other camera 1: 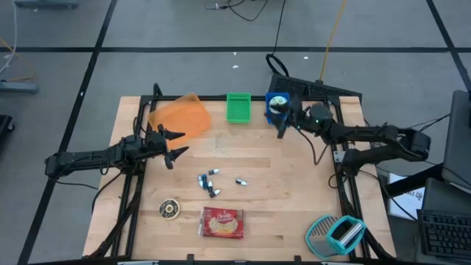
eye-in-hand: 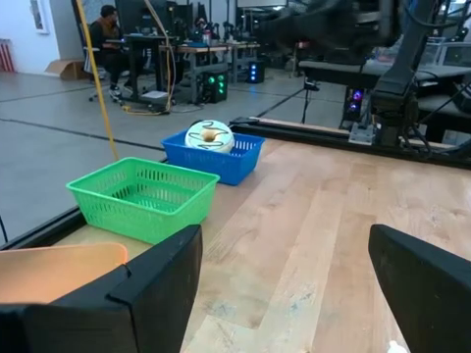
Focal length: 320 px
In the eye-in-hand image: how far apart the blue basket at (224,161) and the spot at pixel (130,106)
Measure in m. That's roughly 3.95 m.
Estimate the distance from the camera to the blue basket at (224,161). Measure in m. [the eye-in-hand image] Roughly 0.50 m.
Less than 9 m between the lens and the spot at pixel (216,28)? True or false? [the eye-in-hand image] true
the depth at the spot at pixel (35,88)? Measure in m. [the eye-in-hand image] Its depth is about 4.71 m.
